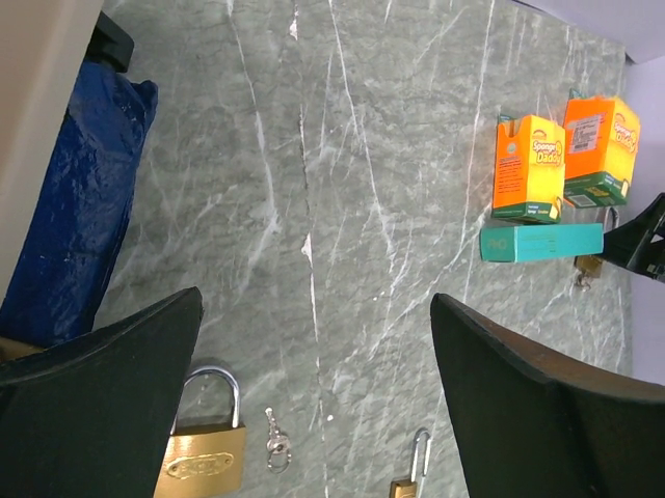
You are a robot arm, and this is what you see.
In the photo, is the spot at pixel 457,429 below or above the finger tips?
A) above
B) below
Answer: B)
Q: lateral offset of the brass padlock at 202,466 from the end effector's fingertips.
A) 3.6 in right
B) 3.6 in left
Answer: B)
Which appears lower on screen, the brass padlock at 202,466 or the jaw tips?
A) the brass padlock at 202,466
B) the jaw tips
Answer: A)
